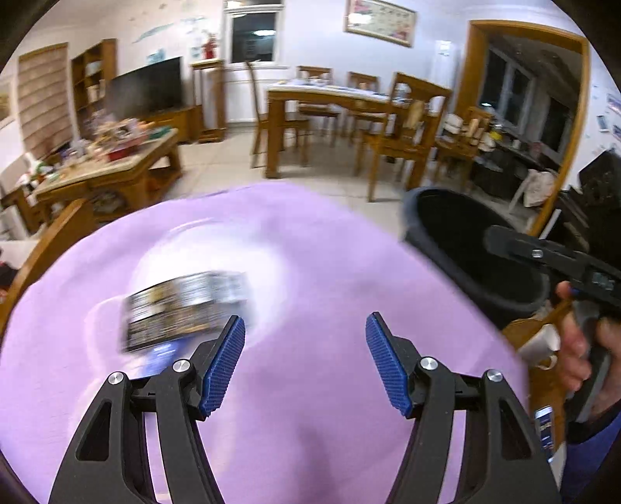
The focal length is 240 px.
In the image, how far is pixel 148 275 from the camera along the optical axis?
0.206 m

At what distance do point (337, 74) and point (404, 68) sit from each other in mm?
995

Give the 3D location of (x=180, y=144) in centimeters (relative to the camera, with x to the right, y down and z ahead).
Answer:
(-163.6, -150.2, 256.6)

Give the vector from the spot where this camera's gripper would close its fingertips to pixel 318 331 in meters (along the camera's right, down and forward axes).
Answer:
(0.010, 0.022, 0.054)

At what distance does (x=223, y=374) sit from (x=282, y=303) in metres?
0.119

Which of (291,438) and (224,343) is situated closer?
(224,343)

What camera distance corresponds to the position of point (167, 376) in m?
0.065

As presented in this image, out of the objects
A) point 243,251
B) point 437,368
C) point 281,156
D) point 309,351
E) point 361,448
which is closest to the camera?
point 437,368

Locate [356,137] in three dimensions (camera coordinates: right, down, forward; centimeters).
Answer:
(68.1, -165.4, 289.7)

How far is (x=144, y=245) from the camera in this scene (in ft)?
0.755

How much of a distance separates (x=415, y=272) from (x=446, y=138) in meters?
3.192

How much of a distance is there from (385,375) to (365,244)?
0.176 m

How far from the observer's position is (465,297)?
0.193m

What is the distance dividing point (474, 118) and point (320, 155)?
1.893 meters

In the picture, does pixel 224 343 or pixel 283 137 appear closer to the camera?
pixel 224 343

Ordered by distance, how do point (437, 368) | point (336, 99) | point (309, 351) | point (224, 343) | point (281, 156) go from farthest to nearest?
point (281, 156), point (336, 99), point (309, 351), point (224, 343), point (437, 368)

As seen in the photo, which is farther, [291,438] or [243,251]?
[243,251]

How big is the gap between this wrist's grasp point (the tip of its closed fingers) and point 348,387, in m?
0.068

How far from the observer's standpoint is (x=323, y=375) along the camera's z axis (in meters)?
0.159

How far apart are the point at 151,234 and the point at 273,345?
0.640 feet

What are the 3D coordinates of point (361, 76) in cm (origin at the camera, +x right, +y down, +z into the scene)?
(76.0, -248.3, 250.5)

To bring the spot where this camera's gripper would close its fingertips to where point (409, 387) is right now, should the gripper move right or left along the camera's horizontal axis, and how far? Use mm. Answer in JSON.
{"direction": "right", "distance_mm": 35}

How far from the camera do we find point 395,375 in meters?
0.075

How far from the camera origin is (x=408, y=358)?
7.8 cm

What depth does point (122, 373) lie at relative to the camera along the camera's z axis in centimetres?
6.2

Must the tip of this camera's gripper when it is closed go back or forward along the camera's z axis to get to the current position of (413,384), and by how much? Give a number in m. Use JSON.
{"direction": "back", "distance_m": 0.063}

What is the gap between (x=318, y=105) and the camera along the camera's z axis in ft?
8.299
